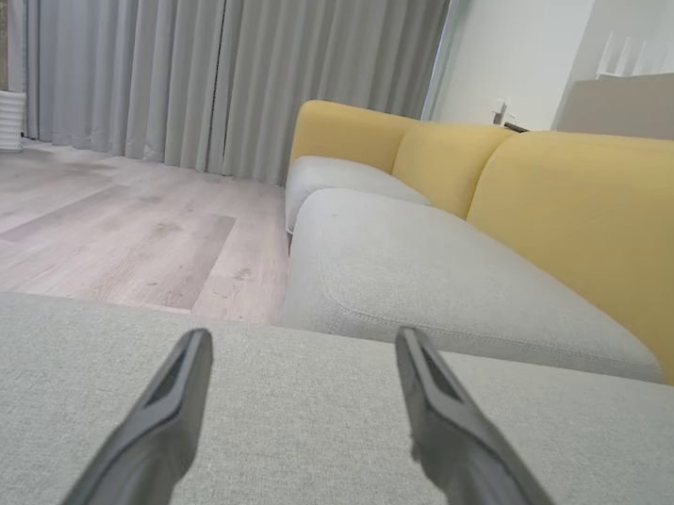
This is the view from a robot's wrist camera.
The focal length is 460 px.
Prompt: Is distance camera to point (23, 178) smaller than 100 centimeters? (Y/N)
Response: N.

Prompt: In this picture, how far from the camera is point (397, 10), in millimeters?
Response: ~3495 millimeters.

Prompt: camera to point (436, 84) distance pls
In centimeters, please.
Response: ~345.5 centimeters.

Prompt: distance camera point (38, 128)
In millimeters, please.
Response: ~3348 millimeters.

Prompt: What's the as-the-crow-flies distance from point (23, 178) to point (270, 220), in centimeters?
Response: ~126.7 centimeters.

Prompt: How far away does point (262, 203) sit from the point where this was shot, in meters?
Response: ~2.878 meters.

